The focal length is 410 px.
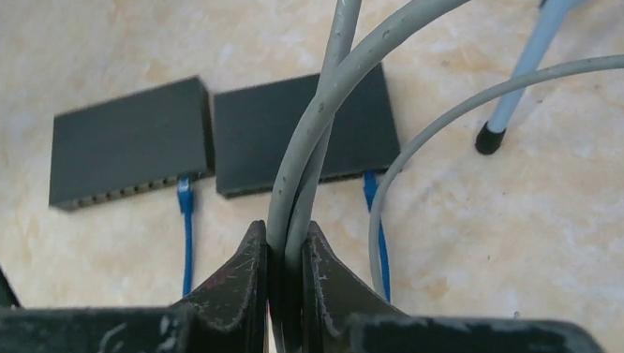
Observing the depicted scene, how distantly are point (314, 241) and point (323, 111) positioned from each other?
0.039m

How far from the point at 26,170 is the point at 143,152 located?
15.3cm

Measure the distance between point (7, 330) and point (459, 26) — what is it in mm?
426

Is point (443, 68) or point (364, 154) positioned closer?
point (364, 154)

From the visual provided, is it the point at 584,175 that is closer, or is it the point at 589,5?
the point at 584,175

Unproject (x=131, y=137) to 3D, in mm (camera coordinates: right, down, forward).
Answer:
(-171, -37, 379)

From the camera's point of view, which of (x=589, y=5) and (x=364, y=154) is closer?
(x=364, y=154)

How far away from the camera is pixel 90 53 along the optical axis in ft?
1.504

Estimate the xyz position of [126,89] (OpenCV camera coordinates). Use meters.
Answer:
(-0.201, -0.094, 0.431)

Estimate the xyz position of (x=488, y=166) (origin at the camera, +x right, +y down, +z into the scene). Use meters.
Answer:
(0.147, -0.009, 0.341)

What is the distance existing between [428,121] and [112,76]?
340 mm

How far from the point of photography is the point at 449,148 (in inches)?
13.83

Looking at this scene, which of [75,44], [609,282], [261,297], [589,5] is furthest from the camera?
[75,44]

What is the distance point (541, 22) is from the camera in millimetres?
253

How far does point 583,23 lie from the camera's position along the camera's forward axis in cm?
37.1

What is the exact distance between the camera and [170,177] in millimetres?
358

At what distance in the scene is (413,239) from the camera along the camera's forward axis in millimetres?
330

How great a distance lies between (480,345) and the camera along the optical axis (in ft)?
0.107

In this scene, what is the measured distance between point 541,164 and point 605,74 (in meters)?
0.103

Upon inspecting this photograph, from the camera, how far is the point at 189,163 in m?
0.358

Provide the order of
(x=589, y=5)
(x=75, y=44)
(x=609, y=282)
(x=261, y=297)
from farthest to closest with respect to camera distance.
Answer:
(x=75, y=44), (x=589, y=5), (x=609, y=282), (x=261, y=297)

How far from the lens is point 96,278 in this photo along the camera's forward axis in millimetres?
362

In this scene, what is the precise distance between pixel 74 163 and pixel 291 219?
343mm
